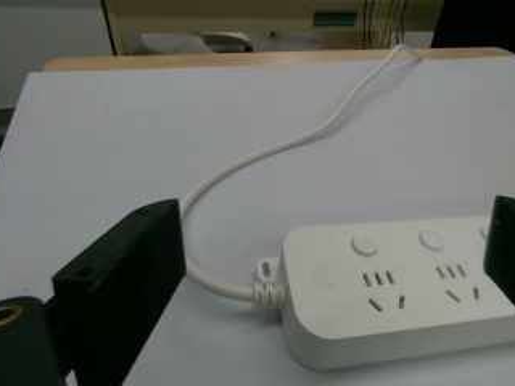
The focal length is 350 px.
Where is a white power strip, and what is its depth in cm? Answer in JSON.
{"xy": [395, 298], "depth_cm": 17.0}
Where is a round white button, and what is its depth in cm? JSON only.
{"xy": [362, 243], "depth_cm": 19.1}
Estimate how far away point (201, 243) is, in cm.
22.0
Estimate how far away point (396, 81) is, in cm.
45.3
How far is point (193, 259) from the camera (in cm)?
21.0
